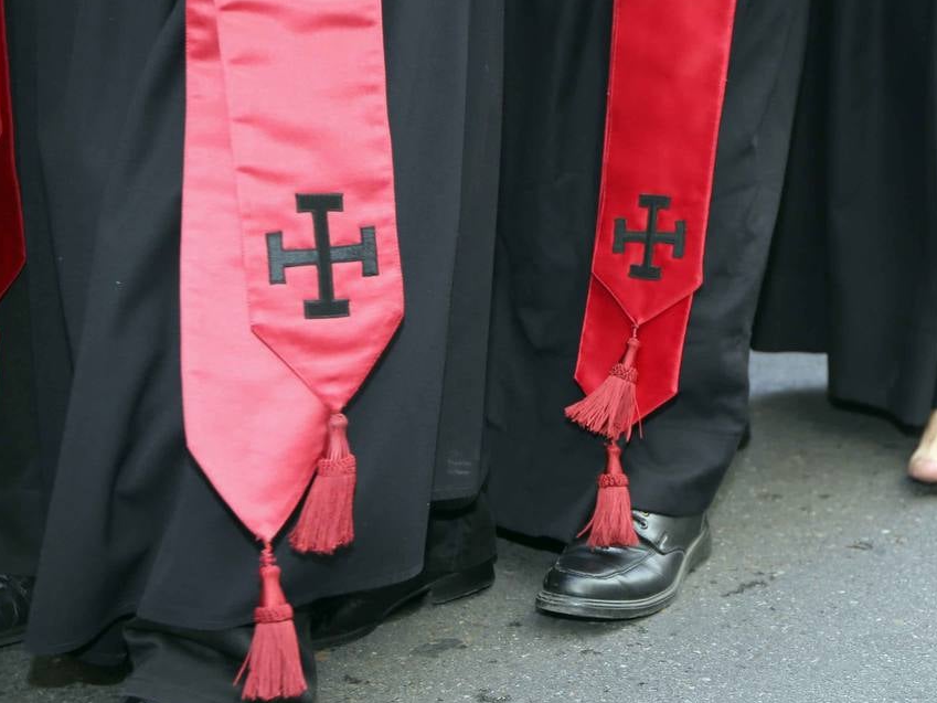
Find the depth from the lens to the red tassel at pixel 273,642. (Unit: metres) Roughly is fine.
1.6 metres

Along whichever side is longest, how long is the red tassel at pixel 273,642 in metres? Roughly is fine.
0.1 metres

